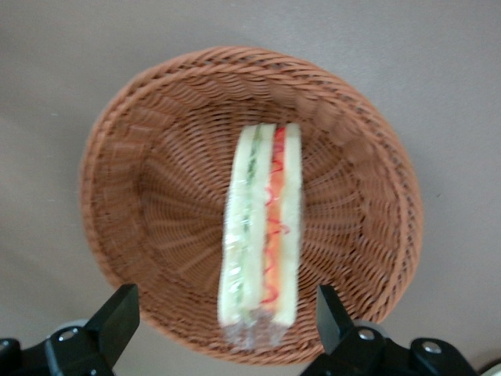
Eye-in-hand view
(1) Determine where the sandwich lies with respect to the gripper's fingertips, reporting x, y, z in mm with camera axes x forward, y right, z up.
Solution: (42, 19, 23)
